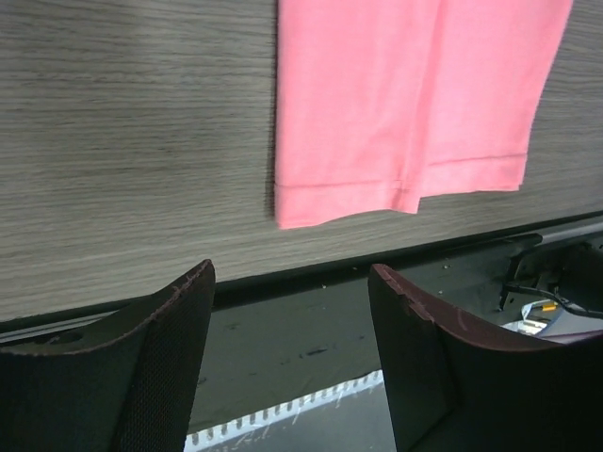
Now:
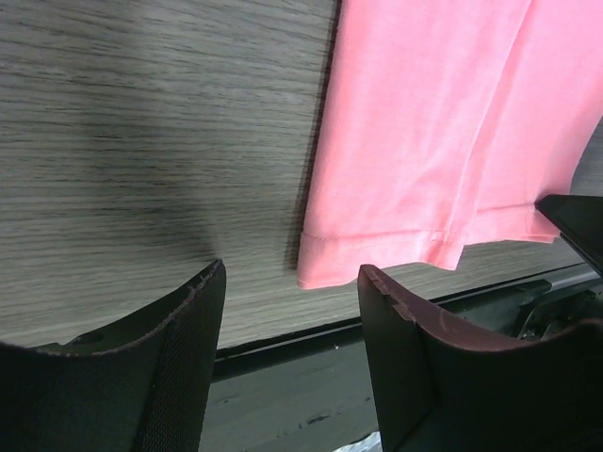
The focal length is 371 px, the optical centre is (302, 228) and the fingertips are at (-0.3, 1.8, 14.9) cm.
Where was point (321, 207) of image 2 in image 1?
[286, 162]
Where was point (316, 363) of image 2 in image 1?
[307, 299]
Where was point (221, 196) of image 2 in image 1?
[208, 157]
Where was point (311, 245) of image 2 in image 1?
[283, 193]
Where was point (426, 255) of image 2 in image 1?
[390, 202]
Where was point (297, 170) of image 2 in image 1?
[264, 135]
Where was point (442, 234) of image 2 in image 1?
[400, 182]
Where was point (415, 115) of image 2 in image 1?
[357, 84]
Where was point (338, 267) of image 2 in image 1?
[308, 210]
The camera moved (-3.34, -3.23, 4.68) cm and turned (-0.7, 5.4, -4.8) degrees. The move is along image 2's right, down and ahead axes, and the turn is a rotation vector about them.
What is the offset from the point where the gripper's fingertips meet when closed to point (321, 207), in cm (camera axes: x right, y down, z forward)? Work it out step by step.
Same point in image 1: (286, 162)
Lens distortion: small
Corrected for the turn = (286, 162) rotated by (0.7, -5.4, 4.8) degrees = (257, 154)
Shift in x = 257 - 321 = -64 px
Pixels from centre = 257 - 302 = -45 px
Depth = (focal length · move right - pixels from centre · move ahead) / shift = (371 · (-3.34) - (-45) · 4.68) / (-64) = (-1239.14 - (-210.6)) / (-64) = -1028.54 / (-64) = 16.1 cm
Right of the camera = (x - centre x) · depth / focal length = (321 - 302) · 16.1 / 371 = 0.8 cm
Down from the camera = (y - centre y) · depth / focal length = (207 - 228) · 16.1 / 371 = -0.9 cm
Offset = (right, down, depth) - fingertips = (0.8, -0.9, 16.1) - (-0.3, 1.8, 14.9) = (1.1, -2.7, 1.2) cm
Would closing now pinch that exact spot? no
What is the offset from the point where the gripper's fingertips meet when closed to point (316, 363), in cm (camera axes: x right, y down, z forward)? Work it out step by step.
Same point in image 1: (307, 299)
Lens distortion: small
Corrected for the turn = (307, 299) rotated by (0.7, -5.4, 4.8) degrees = (266, 293)
Shift in y = 293 - 363 = -70 px
Pixels from centre = 293 - 228 = 65 px
Depth = (focal length · move down - pixels from centre · move ahead) / shift = (371 · (-3.23) - 65 · 4.68) / (-70) = (-1198.33 - 304.2) / (-70) = -1502.53 / (-70) = 21.5 cm
Right of the camera = (x - centre x) · depth / focal length = (316 - 302) · 21.5 / 371 = 0.8 cm
Down from the camera = (y - centre y) · depth / focal length = (363 - 228) · 21.5 / 371 = 7.8 cm
Offset = (right, down, depth) - fingertips = (0.8, 7.8, 21.5) - (-0.3, 1.8, 14.9) = (1.1, 6.0, 6.6) cm
Would closing now pinch that exact spot? no
